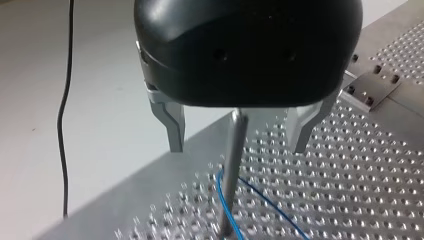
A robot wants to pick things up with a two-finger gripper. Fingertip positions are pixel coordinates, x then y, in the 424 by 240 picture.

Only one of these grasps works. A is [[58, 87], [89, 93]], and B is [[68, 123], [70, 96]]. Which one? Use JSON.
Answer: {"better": "A", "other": "too_narrow"}

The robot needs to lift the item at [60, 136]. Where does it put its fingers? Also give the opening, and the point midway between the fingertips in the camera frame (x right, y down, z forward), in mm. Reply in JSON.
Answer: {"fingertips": [[55, 98], [92, 92]], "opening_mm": 48, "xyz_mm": [-196, -47, 424]}

